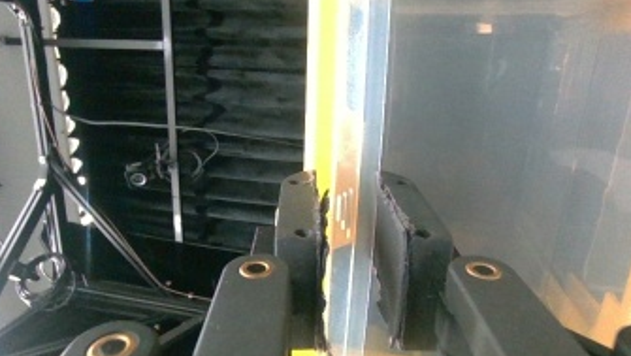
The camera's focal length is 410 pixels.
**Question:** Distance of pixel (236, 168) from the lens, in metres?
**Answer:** 2.101 m

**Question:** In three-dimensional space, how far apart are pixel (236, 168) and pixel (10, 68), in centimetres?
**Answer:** 161.1 cm

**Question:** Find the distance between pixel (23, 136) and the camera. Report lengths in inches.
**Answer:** 99.6 in

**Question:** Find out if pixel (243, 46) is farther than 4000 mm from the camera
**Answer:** No

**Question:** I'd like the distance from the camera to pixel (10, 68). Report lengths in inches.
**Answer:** 96.0 in

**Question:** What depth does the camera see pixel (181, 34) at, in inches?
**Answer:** 77.4 in

